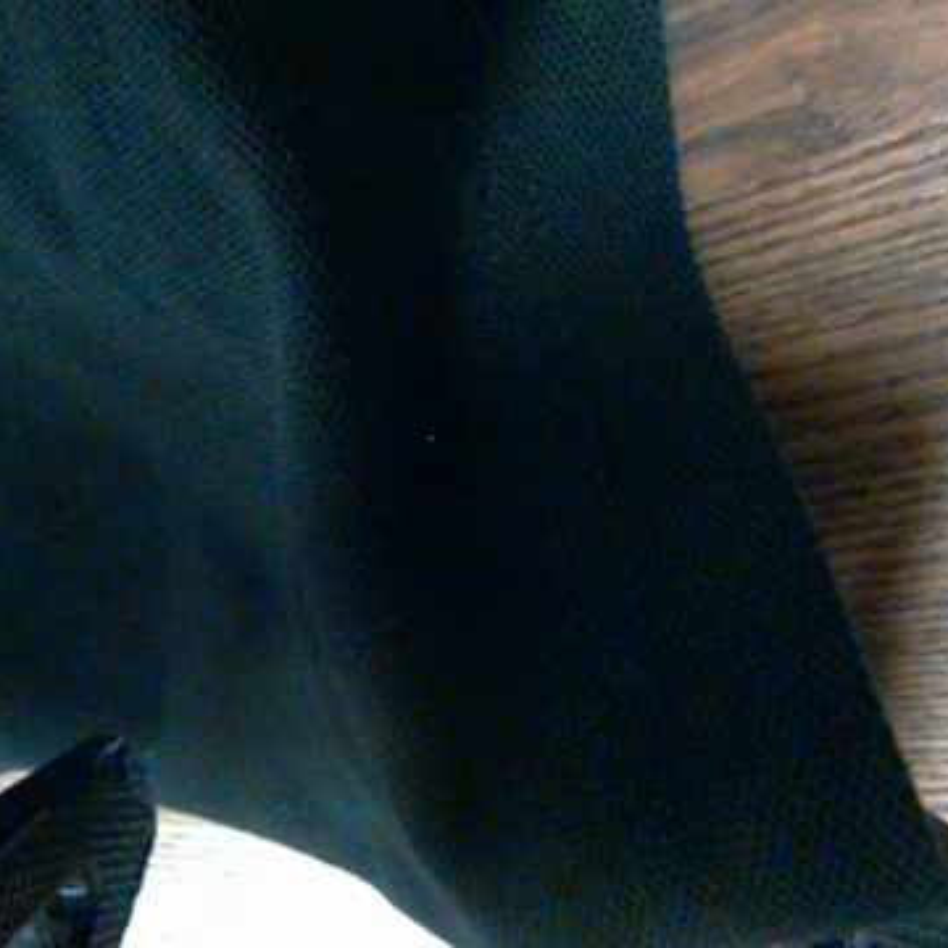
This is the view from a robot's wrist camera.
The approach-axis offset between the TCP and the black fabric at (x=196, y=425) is 2.4 cm.
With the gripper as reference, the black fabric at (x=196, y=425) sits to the left.
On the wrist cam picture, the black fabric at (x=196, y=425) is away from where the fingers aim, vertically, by 3.3 cm up.
